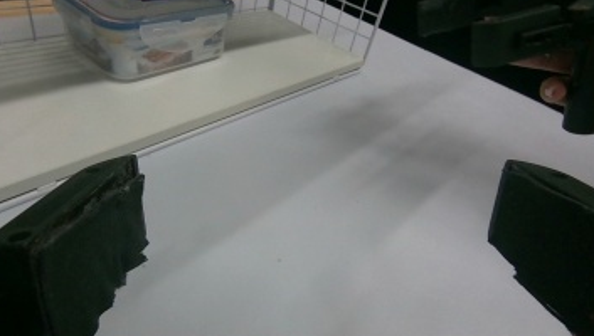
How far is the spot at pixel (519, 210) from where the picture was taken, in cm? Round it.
8
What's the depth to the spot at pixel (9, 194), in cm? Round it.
18
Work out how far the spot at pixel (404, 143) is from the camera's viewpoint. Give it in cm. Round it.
33
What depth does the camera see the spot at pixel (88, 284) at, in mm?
68
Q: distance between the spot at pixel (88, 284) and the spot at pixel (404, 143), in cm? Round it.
30
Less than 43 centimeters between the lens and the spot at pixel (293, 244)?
Yep
